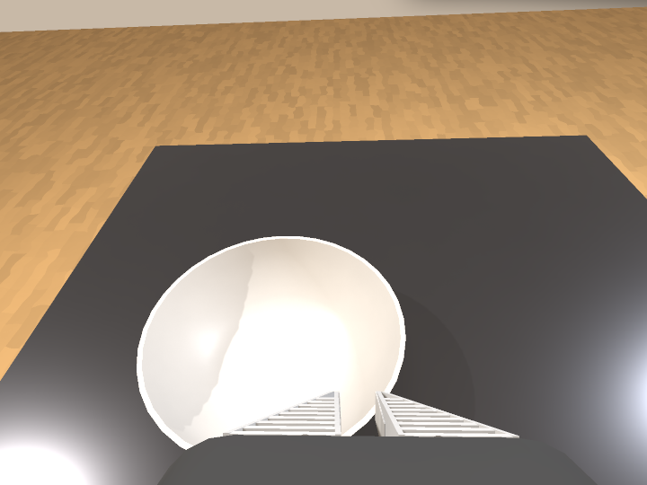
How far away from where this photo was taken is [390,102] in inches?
103.09

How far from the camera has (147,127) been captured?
2.506 m

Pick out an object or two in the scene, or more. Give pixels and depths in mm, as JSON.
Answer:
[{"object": "bowl", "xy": [269, 338], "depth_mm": 297}]

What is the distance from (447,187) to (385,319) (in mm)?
224

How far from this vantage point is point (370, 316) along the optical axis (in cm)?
27.9

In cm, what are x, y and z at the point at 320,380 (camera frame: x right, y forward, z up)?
(-0.2, 27.1, -9.5)

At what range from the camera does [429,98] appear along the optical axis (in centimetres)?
264.4

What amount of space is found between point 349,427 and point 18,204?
233.1cm

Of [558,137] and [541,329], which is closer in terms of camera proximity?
[541,329]

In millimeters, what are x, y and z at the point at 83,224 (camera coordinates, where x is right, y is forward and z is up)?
(-1110, 1816, 85)

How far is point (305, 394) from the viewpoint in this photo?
264 mm

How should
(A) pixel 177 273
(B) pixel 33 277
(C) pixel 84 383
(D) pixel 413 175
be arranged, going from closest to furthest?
(C) pixel 84 383, (A) pixel 177 273, (D) pixel 413 175, (B) pixel 33 277

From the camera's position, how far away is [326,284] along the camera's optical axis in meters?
0.308

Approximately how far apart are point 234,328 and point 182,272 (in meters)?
0.089

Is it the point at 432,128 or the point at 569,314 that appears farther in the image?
the point at 432,128

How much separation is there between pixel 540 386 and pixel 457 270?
111mm

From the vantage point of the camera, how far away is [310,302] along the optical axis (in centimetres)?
31.1

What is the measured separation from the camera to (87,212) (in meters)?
1.879
